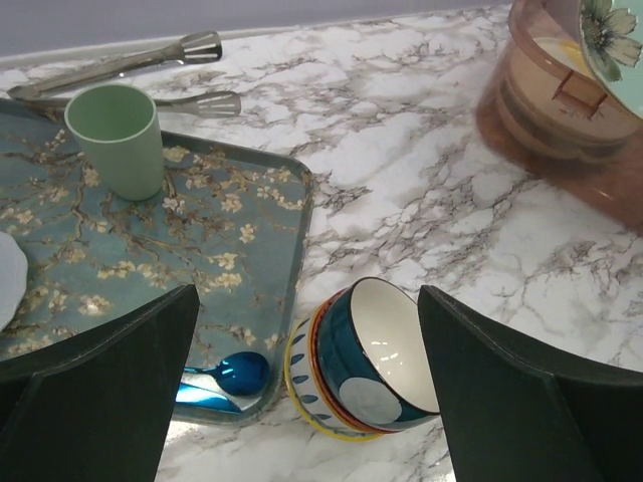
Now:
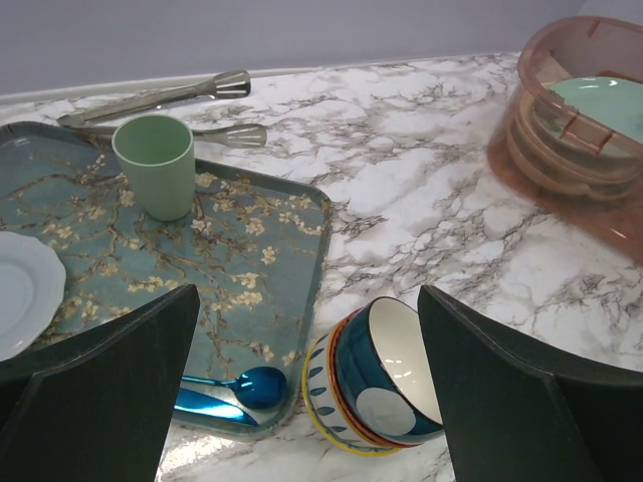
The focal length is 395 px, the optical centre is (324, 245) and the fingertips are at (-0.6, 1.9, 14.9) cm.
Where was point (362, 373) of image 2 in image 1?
[344, 362]
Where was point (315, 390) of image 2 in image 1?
[298, 377]
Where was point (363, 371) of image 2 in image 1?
[345, 360]
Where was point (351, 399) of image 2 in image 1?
[334, 388]
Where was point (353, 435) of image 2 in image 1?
[338, 422]
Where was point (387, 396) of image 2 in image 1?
[371, 386]
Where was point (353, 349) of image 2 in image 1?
[334, 337]
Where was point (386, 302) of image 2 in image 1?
[369, 283]
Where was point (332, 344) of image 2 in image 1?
[313, 331]
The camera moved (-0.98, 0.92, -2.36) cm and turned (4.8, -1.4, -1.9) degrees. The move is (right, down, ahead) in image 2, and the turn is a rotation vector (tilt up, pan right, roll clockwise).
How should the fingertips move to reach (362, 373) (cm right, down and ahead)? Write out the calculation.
Same point in image 1: (344, 362)
Lens distortion: small
Without the rotation = (344, 362) rotated by (-4.8, 1.4, 1.9) degrees = (350, 400)
Shift in y = 400 − 373 = 27 px
Pixels from centre = 400 − 245 = 155 px
Depth = (focal length × move down − pixels from centre × move ahead) ÷ shift = (395 × 0.92 − 155 × (-2.36)) ÷ 27 = (363.4 − (-365.8)) ÷ 27 = 729.2 ÷ 27 = 27.0 cm
Right of the camera = (x − centre x) × depth ÷ focal length = (362 − 324) × 27.0 ÷ 395 = 2.6 cm
Down from the camera = (y − centre y) × depth ÷ focal length = (373 − 245) × 27.0 ÷ 395 = 8.7 cm
Offset = (right, down, depth) − fingertips = (2.6, 8.7, 27.0) − (-0.6, 1.9, 14.9) = (3.2, 6.8, 12.1) cm
Is that point where the fingertips would close? no
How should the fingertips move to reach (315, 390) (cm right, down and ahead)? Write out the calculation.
Same point in image 1: (298, 377)
Lens distortion: small
Without the rotation = (298, 377) rotated by (-4.8, 1.4, 1.9) degrees = (302, 414)
Shift in y = 414 − 390 = 24 px
Pixels from centre = 414 − 245 = 169 px
Depth = (focal length × move down − pixels from centre × move ahead) ÷ shift = (395 × 0.92 − 169 × (-2.36)) ÷ 24 = (363.4 − (-398.84)) ÷ 24 = 762.24 ÷ 24 = 31.8 cm
Right of the camera = (x − centre x) × depth ÷ focal length = (315 − 324) × 31.8 ÷ 395 = -0.7 cm
Down from the camera = (y − centre y) × depth ÷ focal length = (390 − 245) × 31.8 ÷ 395 = 11.7 cm
Offset = (right, down, depth) − fingertips = (-0.7, 11.7, 31.8) − (-0.6, 1.9, 14.9) = (-0.1, 9.8, 16.9) cm
Is that point where the fingertips would close? no
